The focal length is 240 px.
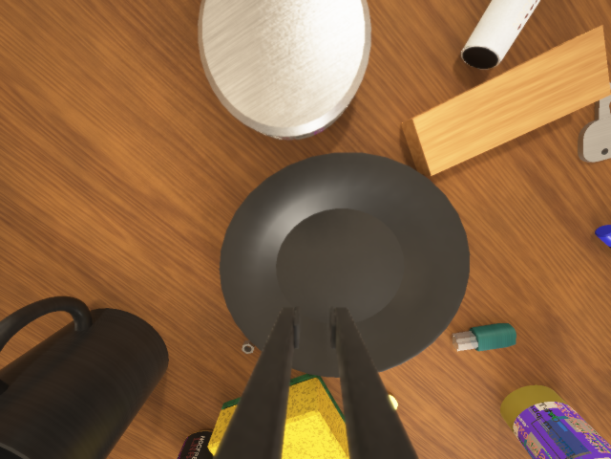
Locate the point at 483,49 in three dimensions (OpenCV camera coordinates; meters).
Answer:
(0.094, -0.095, 0.125)

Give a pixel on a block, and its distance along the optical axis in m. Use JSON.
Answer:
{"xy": [510, 103], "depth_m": 0.131}

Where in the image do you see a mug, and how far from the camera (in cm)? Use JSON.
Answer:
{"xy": [76, 382], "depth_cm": 14.7}

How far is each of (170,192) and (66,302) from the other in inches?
3.97

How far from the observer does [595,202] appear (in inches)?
6.43

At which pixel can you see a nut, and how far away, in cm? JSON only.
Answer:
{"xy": [246, 348], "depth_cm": 20.7}

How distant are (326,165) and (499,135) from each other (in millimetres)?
99

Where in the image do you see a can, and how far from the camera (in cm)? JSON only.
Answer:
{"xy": [284, 60], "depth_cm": 11.5}

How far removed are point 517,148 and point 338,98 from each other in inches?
5.04

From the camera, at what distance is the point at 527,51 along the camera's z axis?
0.459 ft

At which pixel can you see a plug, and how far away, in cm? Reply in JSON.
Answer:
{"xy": [485, 338], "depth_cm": 18.4}

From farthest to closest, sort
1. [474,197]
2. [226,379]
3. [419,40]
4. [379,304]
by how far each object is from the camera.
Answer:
[226,379] > [379,304] > [474,197] > [419,40]

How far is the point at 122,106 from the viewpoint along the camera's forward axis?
156 mm

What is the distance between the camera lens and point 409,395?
21.8 centimetres

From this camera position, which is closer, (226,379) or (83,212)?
(83,212)

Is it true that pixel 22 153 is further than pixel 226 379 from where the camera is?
No

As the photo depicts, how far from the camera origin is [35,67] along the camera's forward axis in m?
0.151

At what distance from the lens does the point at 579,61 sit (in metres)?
0.124

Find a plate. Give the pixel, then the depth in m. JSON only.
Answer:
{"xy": [347, 257], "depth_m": 0.177}

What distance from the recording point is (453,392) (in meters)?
0.216

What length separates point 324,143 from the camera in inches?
6.24

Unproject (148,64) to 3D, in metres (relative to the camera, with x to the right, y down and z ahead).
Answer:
(-0.098, -0.103, 0.148)

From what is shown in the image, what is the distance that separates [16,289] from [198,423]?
0.659 feet
